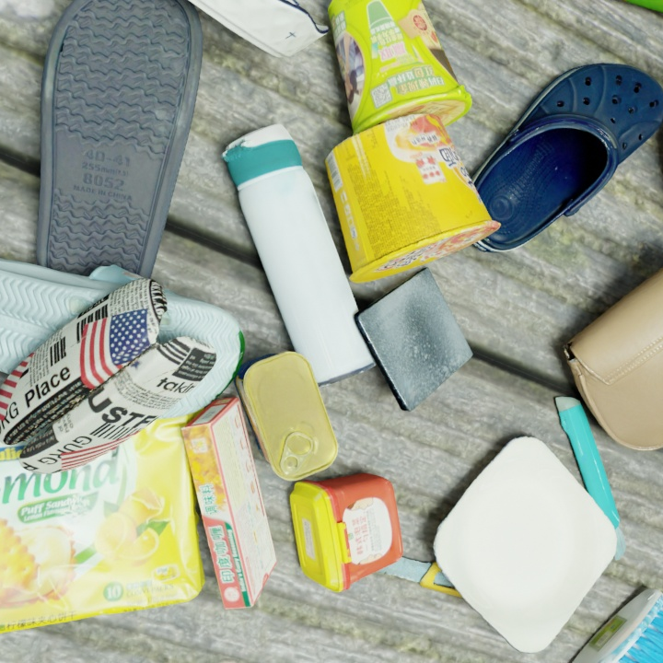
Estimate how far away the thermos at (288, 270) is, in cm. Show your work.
Opposite edges: (252, 131), (345, 378)
Real span across the line of sight ≈ 22.9 cm
Span in pixels = sqrt((345 - 252)^2 + (378 - 131)^2) = 264 px
Focal length ≈ 840 px
Distance = focal length * real span / span in pixels = 840 * 22.9 / 264 = 72.9 cm
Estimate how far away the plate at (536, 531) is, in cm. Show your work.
Opposite edges: (580, 484), (468, 604)
Real span across the line of sight ≈ 15.8 cm
Span in pixels = sqrt((580 - 468)^2 + (604 - 484)^2) = 164 px
Distance = focal length * real span / span in pixels = 840 * 15.8 / 164 = 80.9 cm
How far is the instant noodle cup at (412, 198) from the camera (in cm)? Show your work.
Opposite edges: (352, 280), (496, 221)
Real span across the line of sight ≈ 13.5 cm
Span in pixels = sqrt((496 - 352)^2 + (280 - 221)^2) = 156 px
Distance = focal length * real span / span in pixels = 840 * 13.5 / 156 = 72.7 cm
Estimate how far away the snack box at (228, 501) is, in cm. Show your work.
Opposite edges: (208, 404), (253, 604)
Real span across the line of sight ≈ 16.9 cm
Span in pixels = sqrt((253 - 208)^2 + (604 - 404)^2) = 205 px
Distance = focal length * real span / span in pixels = 840 * 16.9 / 205 = 69.2 cm
